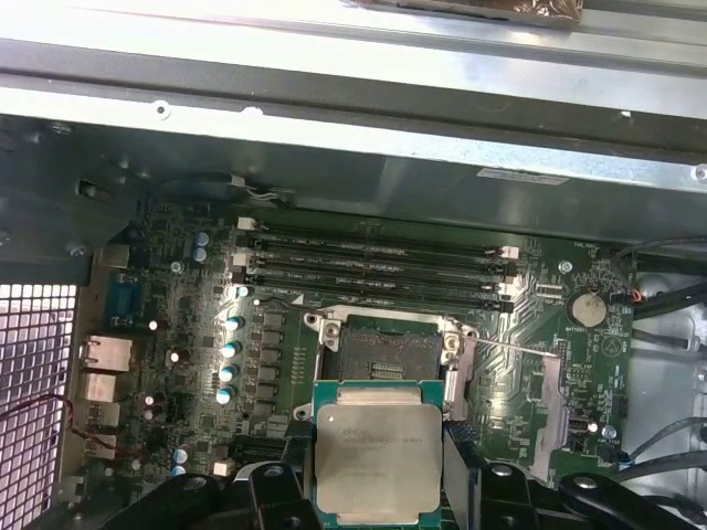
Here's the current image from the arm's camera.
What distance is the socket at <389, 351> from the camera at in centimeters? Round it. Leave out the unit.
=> 25
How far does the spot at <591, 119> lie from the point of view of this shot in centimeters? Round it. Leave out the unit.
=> 11
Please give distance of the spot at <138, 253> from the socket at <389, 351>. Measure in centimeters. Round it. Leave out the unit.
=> 15
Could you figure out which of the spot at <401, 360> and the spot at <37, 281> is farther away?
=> spot at <401, 360>
